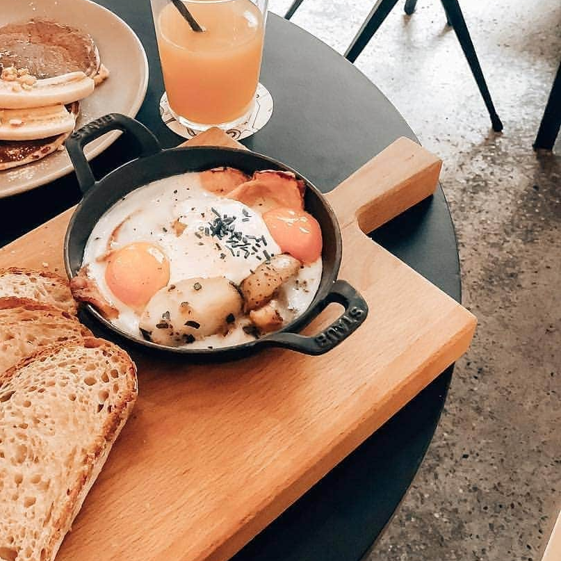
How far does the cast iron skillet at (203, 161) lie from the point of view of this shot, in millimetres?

About 686 millimetres from the camera.

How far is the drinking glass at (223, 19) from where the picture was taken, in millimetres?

Looks like 759 millimetres.

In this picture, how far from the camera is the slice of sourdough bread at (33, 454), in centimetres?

Approximately 56.7 centimetres.

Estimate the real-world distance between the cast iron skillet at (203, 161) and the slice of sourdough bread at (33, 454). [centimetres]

That's roughly 21.4 centimetres.

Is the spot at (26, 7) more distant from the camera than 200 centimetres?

nope

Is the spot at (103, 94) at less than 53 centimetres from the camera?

nope

